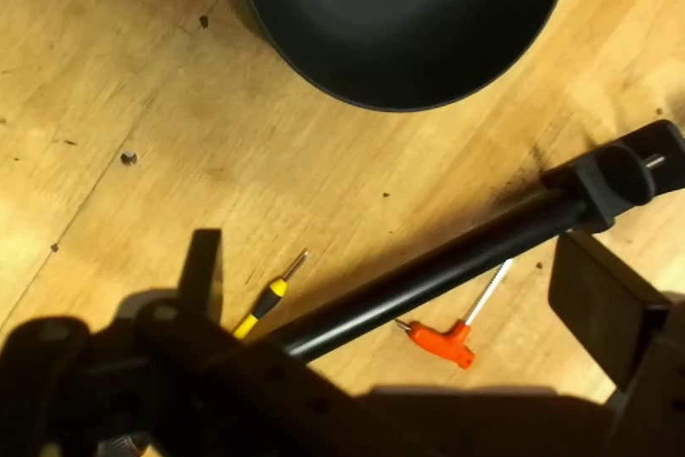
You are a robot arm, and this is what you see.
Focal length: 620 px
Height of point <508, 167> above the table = 0 centimetres
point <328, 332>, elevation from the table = 5 centimetres
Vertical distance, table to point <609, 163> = 4 centimetres
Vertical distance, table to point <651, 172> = 4 centimetres
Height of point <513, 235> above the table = 4 centimetres
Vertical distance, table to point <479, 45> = 5 centimetres
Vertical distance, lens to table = 35 centimetres
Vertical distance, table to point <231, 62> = 0 centimetres
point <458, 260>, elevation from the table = 4 centimetres
